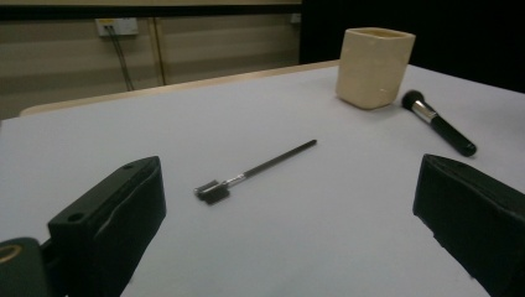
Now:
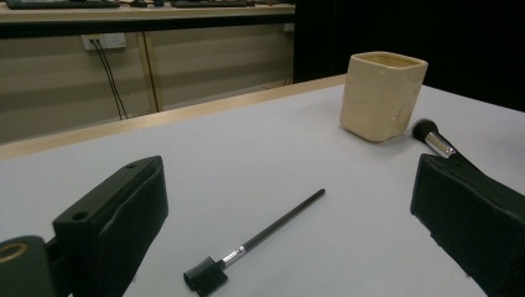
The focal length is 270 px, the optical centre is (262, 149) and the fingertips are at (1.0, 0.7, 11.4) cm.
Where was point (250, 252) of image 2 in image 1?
[249, 179]
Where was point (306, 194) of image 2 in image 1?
[299, 142]
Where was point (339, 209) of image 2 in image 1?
[328, 155]
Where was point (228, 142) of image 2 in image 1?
[232, 105]
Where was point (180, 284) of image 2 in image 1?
[191, 195]
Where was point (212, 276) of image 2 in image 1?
[217, 191]
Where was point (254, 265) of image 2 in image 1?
[252, 188]
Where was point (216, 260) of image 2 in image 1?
[220, 181]
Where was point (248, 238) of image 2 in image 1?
[248, 168]
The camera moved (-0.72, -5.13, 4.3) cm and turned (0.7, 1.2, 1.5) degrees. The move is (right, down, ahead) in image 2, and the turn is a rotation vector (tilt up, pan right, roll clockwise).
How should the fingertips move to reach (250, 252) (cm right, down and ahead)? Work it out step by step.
In image 1: (249, 179)
Lens distortion: small
Without the rotation = (249, 179) rotated by (-0.7, -1.2, -1.5) degrees = (244, 183)
Disparity in y = 183 − 252 = -69 px
Pixels from centre = 183 − 149 = 34 px
Depth = (focal length × move down − pixels from centre × move ahead) ÷ disparity = (270 × (-5.13) − 34 × 4.3) ÷ (-69) = (-1385.1 − 146.2) ÷ (-69) = -1531.3 ÷ (-69) = 22.2 cm
Right of the camera = (x − centre x) × depth ÷ focal length = (250 − 262) × 22.2 ÷ 270 = -1.0 cm
Down from the camera = (y − centre y) × depth ÷ focal length = (252 − 149) × 22.2 ÷ 270 = 8.5 cm
From the fingertips = (right, down, depth) − fingertips = (-1.0, 8.5, 22.2) − (1.0, 0.7, 11.4) = (-2.0, 7.8, 10.8) cm
If I closed now, would that point be between the fingertips? no
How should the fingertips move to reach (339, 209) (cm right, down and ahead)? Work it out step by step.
In image 1: (328, 155)
Lens distortion: small
Without the rotation = (328, 155) rotated by (-0.7, -1.2, -1.5) degrees = (322, 157)
Disparity in y = 157 − 209 = -52 px
Pixels from centre = 157 − 149 = 8 px
Depth = (focal length × move down − pixels from centre × move ahead) ÷ disparity = (270 × (-5.13) − 8 × 4.3) ÷ (-52) = (-1385.1 − 34.4) ÷ (-52) = -1419.5 ÷ (-52) = 27.3 cm
Right of the camera = (x − centre x) × depth ÷ focal length = (339 − 262) × 27.3 ÷ 270 = 7.8 cm
Down from the camera = (y − centre y) × depth ÷ focal length = (209 − 149) × 27.3 ÷ 270 = 6.1 cm
From the fingertips = (right, down, depth) − fingertips = (7.8, 6.1, 27.3) − (1.0, 0.7, 11.4) = (6.8, 5.4, 15.9) cm
If I closed now, would that point be between the fingertips? no
